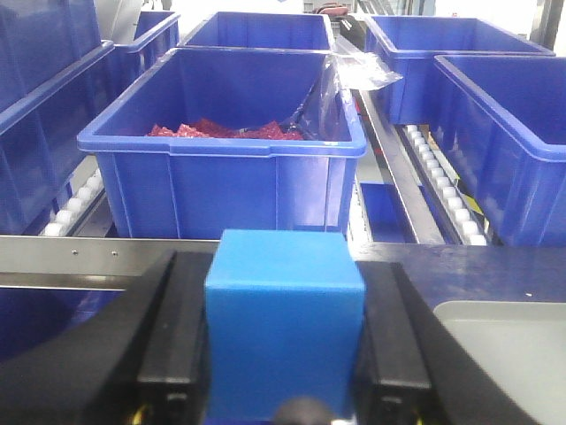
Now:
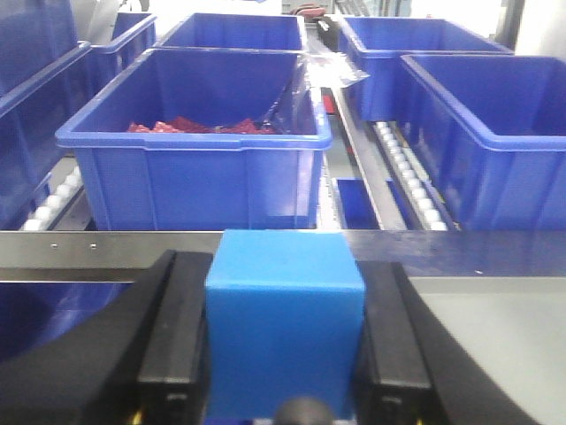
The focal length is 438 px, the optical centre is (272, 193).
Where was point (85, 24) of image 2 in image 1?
[108, 23]
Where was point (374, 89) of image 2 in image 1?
[404, 91]
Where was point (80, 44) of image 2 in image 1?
[103, 43]
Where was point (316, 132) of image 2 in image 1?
[349, 138]
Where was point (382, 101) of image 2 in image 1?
[413, 103]
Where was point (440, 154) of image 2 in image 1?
[479, 162]
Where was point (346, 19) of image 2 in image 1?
[373, 18]
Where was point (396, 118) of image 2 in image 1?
[429, 121]
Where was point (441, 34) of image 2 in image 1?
[475, 34]
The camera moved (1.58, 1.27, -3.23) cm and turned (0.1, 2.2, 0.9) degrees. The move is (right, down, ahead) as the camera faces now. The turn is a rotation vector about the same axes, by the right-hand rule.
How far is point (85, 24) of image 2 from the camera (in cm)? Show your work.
Same point in image 1: (108, 23)
Lens distortion: small
Without the rotation = (108, 23) rotated by (-0.1, -2.2, -0.9) degrees = (86, 24)
Parallax in x = 86 - 85 = 1 px, too small to triangulate
Depth ~ 113.5 cm
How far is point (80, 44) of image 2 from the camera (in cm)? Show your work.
Same point in image 1: (103, 43)
Lens distortion: small
Without the rotation = (103, 43) rotated by (-0.1, -2.2, -0.9) degrees = (81, 44)
Parallax in x = 81 - 80 = 1 px, too small to triangulate
Depth ~ 90.9 cm
